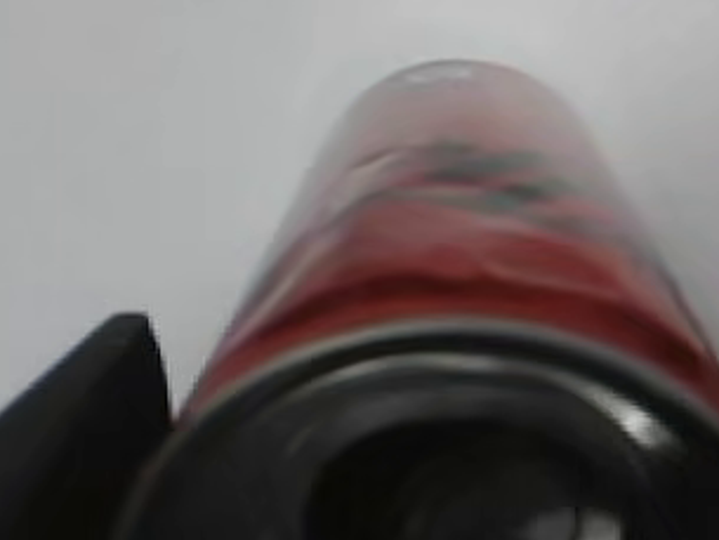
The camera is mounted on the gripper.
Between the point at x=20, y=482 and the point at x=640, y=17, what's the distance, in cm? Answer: 16.2 centimeters.
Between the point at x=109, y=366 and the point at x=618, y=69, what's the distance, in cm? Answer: 14.2 centimeters.
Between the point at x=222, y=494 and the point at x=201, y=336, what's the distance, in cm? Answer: 16.3 centimeters.
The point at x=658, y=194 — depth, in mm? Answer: 222 millimeters.
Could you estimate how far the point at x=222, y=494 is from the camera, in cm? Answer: 8.4 centimeters.
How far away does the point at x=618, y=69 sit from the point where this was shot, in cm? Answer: 21.9 centimeters.
